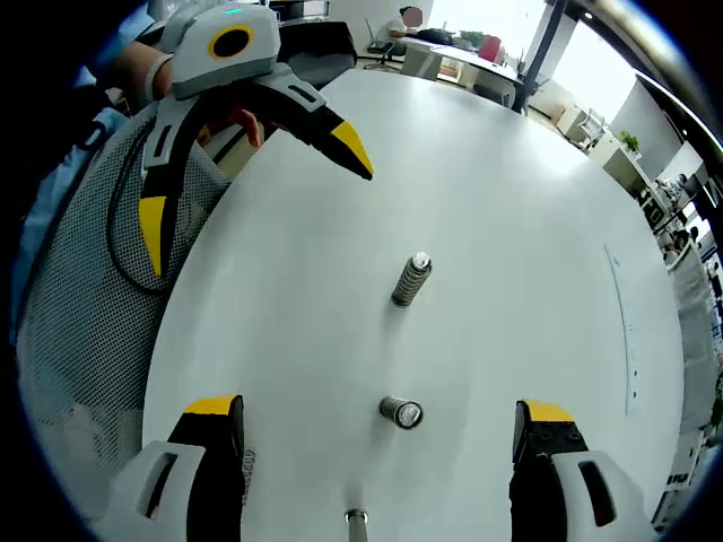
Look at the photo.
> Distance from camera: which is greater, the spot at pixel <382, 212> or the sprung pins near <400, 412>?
spot at pixel <382, 212>
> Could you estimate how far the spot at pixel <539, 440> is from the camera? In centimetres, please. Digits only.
5.9
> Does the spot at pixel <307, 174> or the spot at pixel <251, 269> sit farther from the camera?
spot at pixel <307, 174>
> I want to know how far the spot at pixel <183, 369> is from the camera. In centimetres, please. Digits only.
14.6
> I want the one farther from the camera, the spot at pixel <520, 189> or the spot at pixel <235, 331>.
spot at pixel <520, 189>
